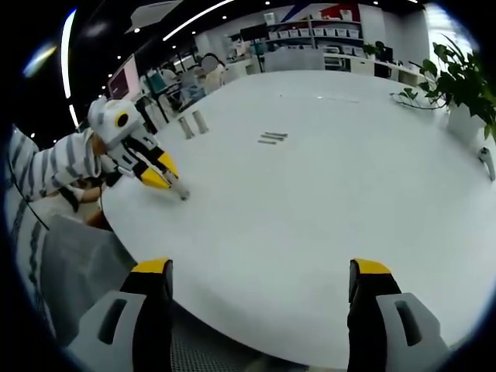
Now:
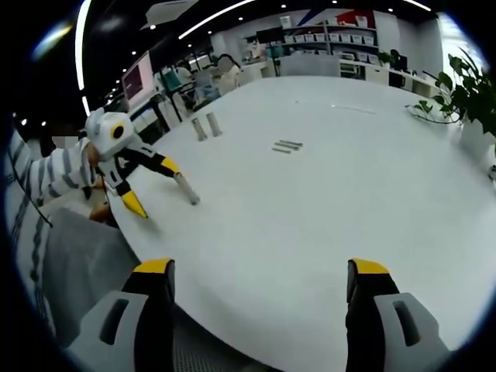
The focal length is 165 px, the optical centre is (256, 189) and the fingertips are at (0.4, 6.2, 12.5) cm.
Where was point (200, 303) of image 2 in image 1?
[198, 299]
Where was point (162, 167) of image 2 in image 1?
[158, 163]
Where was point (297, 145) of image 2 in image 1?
[282, 136]
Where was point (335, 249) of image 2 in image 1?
[330, 245]
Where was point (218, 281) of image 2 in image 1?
[214, 275]
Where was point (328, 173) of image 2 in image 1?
[315, 162]
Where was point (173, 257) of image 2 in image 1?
[171, 257]
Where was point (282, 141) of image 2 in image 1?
[267, 133]
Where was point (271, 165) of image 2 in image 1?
[258, 158]
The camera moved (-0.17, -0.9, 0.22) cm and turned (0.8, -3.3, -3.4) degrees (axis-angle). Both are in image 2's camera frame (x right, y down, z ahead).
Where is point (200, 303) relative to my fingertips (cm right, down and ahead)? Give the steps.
In image 1: (198, 299)
Lens distortion: too large to triangulate
Depth by eye ≈ 14.6 cm
Right of the camera ≈ -6.3 cm
Down from the camera ≈ 12.9 cm
From the fingertips = (right, down, depth) - fingertips = (-6.3, 12.9, 14.6) - (0.4, 6.2, 12.5) = (-6.7, 6.7, 2.1) cm
If I closed now, would that point be between the fingertips? no
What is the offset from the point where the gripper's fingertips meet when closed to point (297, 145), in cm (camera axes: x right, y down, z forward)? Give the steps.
In image 1: (282, 136)
Lens distortion: small
Corrected for the turn = (282, 136) rotated by (-0.8, 3.3, 3.4) degrees = (295, 140)
Disparity in y = 140 - 145 = -5 px, too small to triangulate
Depth by eye ≈ 30.3 cm
Right of the camera ≈ 8.1 cm
Down from the camera ≈ -8.5 cm
From the fingertips = (right, down, depth) - fingertips = (8.1, -8.5, 30.3) - (0.4, 6.2, 12.5) = (7.7, -14.7, 17.8) cm
If I closed now, would that point be between the fingertips? no
